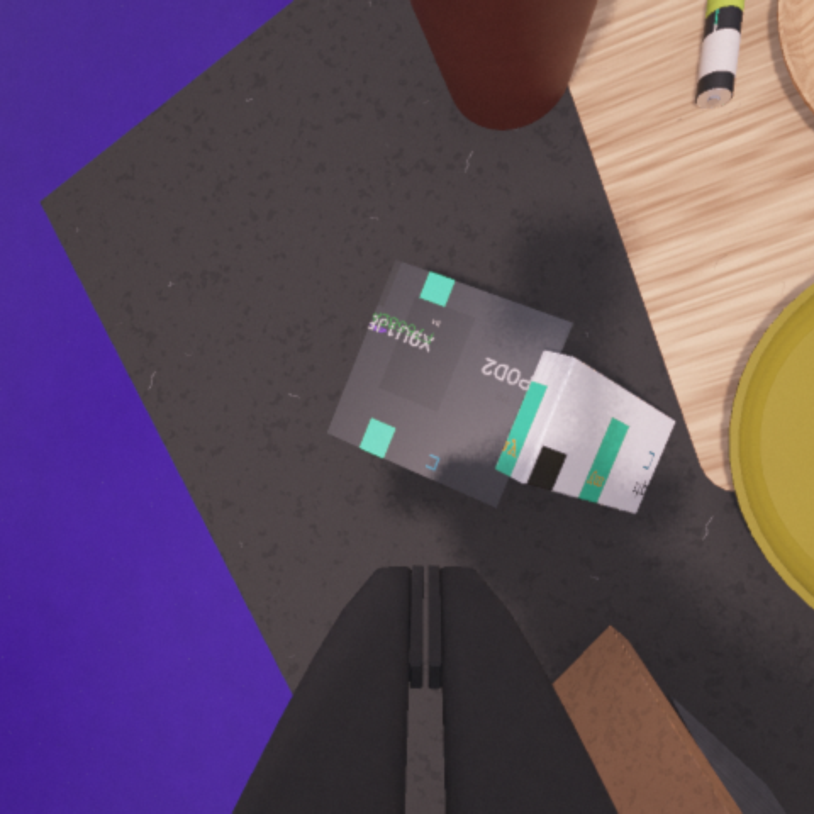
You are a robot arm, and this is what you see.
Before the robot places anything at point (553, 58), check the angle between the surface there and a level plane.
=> approximately 82 degrees
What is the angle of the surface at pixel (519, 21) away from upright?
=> approximately 8 degrees
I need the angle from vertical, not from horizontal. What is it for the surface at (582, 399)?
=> approximately 38 degrees
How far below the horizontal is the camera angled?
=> approximately 77 degrees
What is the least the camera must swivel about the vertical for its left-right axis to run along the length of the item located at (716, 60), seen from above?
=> approximately 83 degrees
